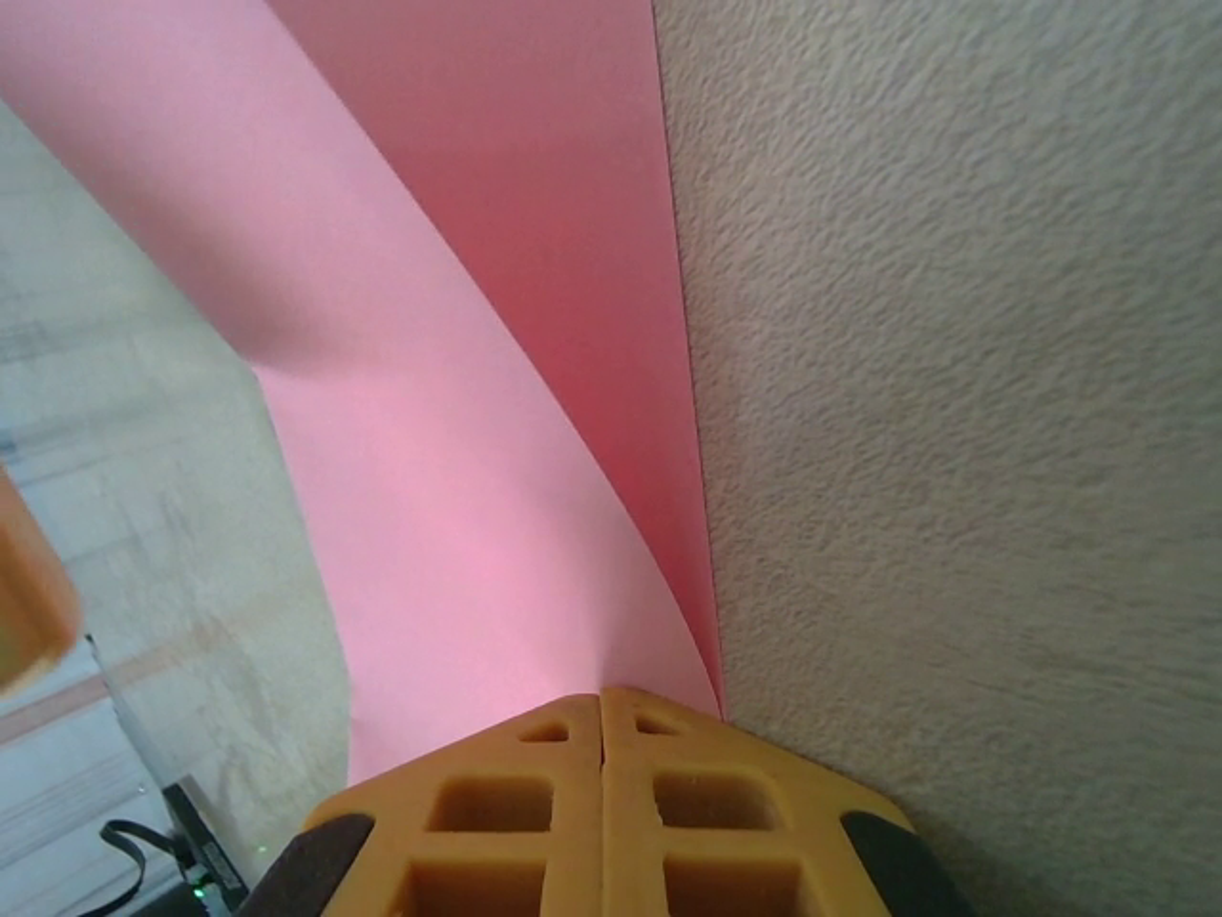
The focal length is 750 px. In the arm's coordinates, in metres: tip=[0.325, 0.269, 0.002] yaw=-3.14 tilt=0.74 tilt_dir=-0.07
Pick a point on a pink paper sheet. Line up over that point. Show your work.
Pink paper sheet: at (499, 587)
Where the gripper would land: (612, 725)
Gap right in the image ≈ -0.020 m
Gap up in the image ≈ 0.012 m
Image right, in the arm's axes = (cos(yaw), sin(yaw)) = (cos(-3.14), sin(-3.14)) = (-1.000, -0.002)
Image up, in the arm's axes = (-sin(yaw), cos(yaw)) = (0.002, -1.000)
Move = gap right · image right + gap up · image up = -0.020 · (-1.000, -0.002) + 0.012 · (0.002, -1.000) = (0.020, -0.012) m
Target = tip + move = (0.325, 0.269) + (0.020, -0.012) = (0.345, 0.257) m
Length of the move = √(0.020² + (-0.012)²) = 0.023 m
Lined up to begin with (within 0.02 m)? 0.023 ≥ 0.02, so no
